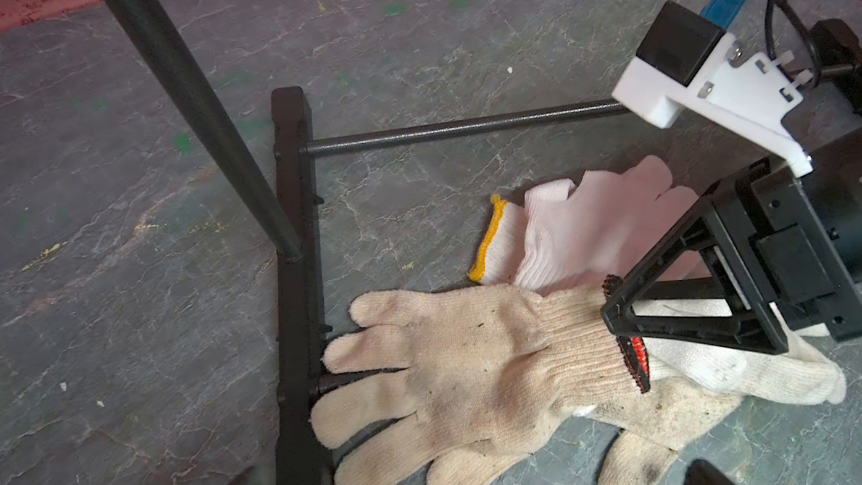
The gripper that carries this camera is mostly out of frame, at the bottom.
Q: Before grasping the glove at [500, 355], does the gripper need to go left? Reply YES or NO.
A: NO
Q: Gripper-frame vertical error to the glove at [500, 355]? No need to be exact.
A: 10 cm down
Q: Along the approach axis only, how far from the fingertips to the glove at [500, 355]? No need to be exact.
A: 16 cm
